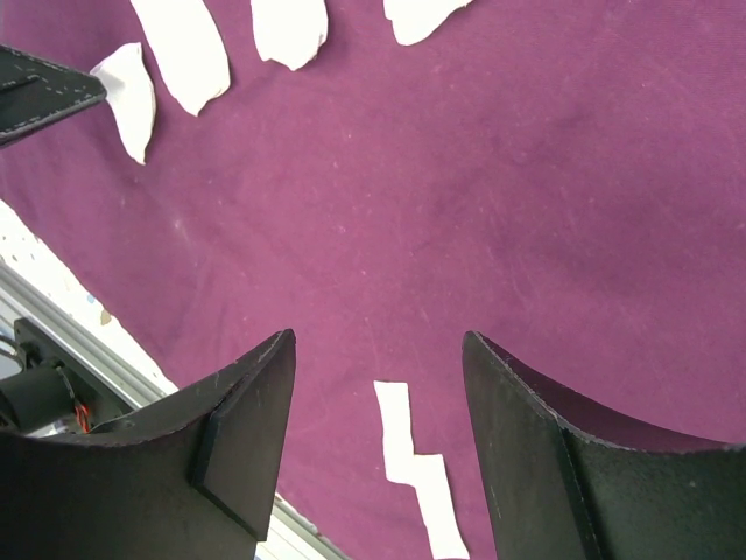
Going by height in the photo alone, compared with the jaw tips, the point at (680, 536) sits lower.
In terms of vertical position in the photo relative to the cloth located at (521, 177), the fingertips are further down.
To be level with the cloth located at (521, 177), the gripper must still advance 9.5 centimeters.
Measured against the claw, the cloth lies right.
